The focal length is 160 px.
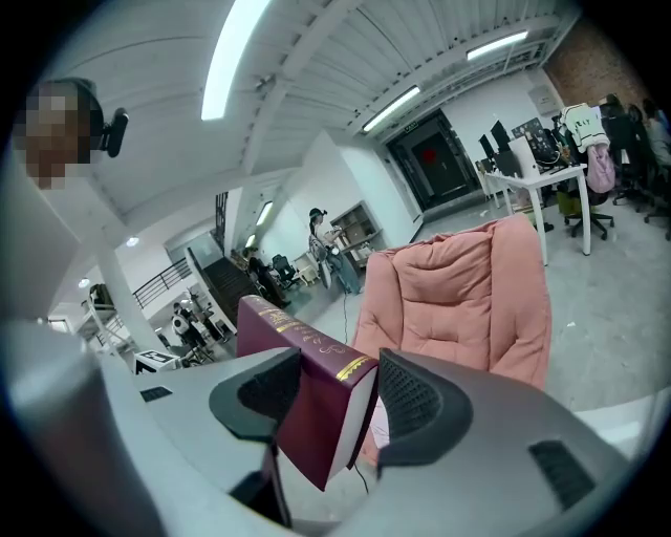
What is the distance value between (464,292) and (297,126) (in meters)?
3.211

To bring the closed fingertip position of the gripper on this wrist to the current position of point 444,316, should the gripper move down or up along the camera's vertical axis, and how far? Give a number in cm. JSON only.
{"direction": "down", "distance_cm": 12.2}

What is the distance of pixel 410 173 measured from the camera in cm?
427.1

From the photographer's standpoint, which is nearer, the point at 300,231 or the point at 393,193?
the point at 393,193

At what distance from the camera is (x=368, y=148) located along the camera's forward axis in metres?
3.284

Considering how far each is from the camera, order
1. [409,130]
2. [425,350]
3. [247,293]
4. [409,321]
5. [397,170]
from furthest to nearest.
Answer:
[247,293]
[397,170]
[409,130]
[409,321]
[425,350]

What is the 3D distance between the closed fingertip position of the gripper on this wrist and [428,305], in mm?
628

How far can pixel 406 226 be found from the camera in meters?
3.482

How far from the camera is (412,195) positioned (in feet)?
14.183

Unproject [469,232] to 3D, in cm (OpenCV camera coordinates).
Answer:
(44.8, -13.3, 44.0)

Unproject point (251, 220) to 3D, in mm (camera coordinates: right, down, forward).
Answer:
(-2845, -1647, 4648)

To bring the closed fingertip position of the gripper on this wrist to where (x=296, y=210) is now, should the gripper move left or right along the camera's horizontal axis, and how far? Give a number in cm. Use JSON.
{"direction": "left", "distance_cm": 110.5}

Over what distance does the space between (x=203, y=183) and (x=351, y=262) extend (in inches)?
124.37

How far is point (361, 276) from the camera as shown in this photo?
339.3 cm

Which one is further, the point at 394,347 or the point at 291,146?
the point at 291,146

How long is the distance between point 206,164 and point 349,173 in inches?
94.02

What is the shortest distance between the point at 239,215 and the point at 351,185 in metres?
2.856

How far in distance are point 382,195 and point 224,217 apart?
488.7 centimetres

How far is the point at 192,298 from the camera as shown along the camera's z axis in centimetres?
358.7

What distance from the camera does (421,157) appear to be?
14.823ft

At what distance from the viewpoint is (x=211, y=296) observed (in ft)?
10.643

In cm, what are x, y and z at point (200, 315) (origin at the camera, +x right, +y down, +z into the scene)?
(-412.5, 132.6, 376.1)

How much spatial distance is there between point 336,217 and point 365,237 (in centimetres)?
80.2

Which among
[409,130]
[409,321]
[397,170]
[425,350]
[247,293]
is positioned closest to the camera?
[425,350]

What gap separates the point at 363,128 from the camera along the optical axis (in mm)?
2374

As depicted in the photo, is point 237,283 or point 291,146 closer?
point 291,146

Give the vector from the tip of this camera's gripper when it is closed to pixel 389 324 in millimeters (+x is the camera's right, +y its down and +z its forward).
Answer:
(236, 186, 558)
